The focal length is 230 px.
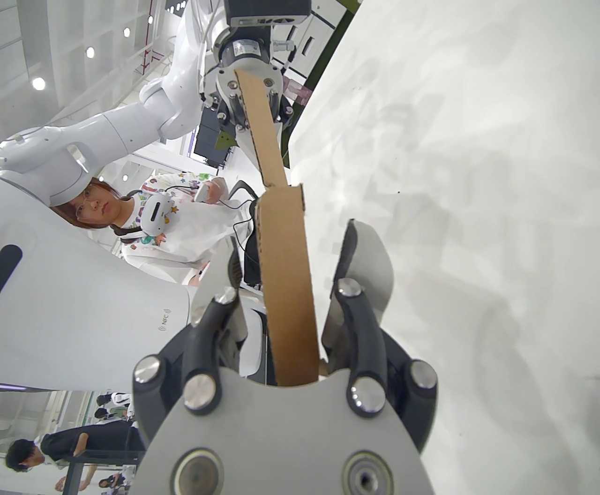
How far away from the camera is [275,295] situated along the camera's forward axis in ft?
0.326

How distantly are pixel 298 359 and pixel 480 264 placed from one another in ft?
0.496

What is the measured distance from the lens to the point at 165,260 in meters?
0.848

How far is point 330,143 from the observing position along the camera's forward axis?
412mm

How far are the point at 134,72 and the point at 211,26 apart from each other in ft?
23.308

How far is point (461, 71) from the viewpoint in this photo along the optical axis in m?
0.199

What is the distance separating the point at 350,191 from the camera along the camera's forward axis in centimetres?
32.6

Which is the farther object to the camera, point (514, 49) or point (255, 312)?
point (255, 312)

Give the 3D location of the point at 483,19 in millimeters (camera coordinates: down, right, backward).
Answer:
(-207, 183, -183)

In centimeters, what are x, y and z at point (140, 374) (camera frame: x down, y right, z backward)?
(4.2, -4.6, -6.3)

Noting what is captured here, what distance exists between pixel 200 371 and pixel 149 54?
769.8 centimetres

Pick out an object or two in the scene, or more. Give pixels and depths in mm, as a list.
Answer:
- flat grey plate (291, 446): 49 mm

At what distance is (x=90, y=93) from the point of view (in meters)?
4.247

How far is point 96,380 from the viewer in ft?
1.037

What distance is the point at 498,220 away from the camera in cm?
15.0

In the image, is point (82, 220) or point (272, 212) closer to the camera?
point (272, 212)

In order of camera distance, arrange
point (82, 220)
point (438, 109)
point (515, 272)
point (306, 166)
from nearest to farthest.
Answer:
point (515, 272) → point (438, 109) → point (306, 166) → point (82, 220)

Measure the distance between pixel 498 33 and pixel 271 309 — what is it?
294 mm
